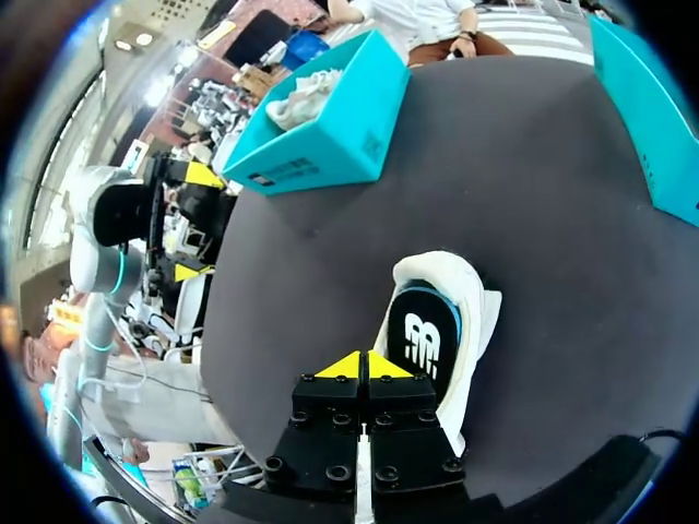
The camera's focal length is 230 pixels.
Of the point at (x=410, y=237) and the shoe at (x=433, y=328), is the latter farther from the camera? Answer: No
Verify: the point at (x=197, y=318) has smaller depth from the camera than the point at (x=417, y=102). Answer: No
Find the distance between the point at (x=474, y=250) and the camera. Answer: Measured from the camera, the point at (x=474, y=250) is 23.2 centimetres away.
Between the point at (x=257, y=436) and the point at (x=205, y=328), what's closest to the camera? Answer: When the point at (x=257, y=436) and the point at (x=205, y=328) are compared by distance to the camera, the closer is the point at (x=257, y=436).
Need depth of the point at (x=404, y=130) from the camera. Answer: The point at (x=404, y=130) appears at a camera distance of 32.7 centimetres.
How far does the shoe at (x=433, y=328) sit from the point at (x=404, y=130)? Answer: The point at (x=404, y=130) and the shoe at (x=433, y=328) are 32.1 centimetres apart.
